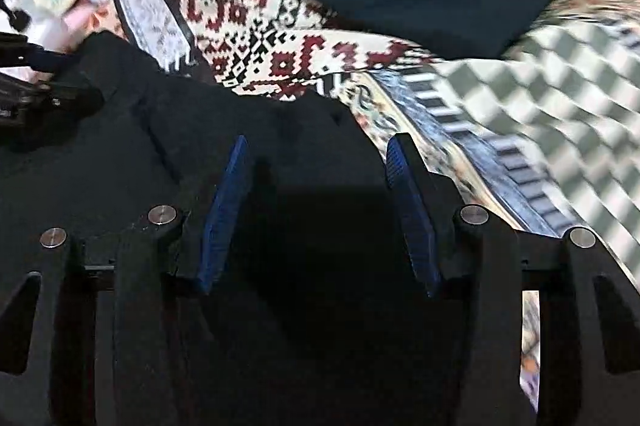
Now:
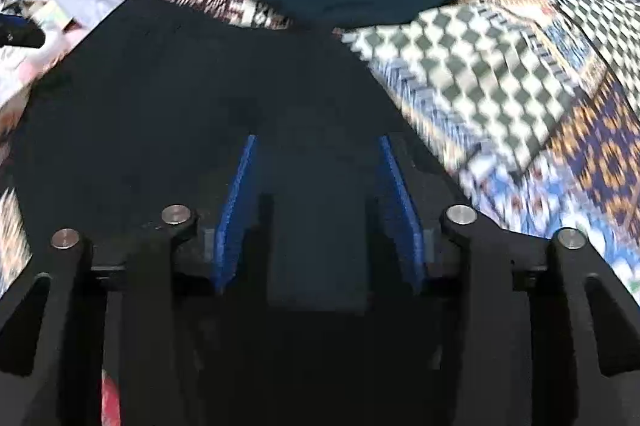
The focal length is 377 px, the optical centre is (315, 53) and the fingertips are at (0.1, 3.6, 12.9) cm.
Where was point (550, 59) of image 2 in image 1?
out of view
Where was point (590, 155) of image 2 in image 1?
out of view
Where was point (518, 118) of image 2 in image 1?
out of view
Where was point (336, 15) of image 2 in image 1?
[399, 11]
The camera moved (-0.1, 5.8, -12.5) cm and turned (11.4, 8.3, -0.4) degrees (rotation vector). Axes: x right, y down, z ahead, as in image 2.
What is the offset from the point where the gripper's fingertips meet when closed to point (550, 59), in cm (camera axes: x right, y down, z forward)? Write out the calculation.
In image 1: out of view, so can't triangulate
Depth by eye ≈ 27.1 cm
Right of the camera ≈ 19.8 cm
Down from the camera ≈ 0.6 cm
From the fingertips = (right, down, depth) - fingertips = (19.8, 0.6, 27.1) - (0.1, 3.6, 12.9) = (19.7, -3.0, 14.2) cm
Is that point where the fingertips would close? no
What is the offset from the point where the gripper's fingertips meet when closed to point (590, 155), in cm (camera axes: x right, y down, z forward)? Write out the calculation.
In image 1: out of view, so can't triangulate
Depth by eye ≈ 23.3 cm
Right of the camera ≈ 22.0 cm
Down from the camera ≈ 8.2 cm
From the fingertips = (right, down, depth) - fingertips = (22.0, 8.2, 23.3) - (0.1, 3.6, 12.9) = (21.9, 4.6, 10.4) cm
Is that point where the fingertips would close? no
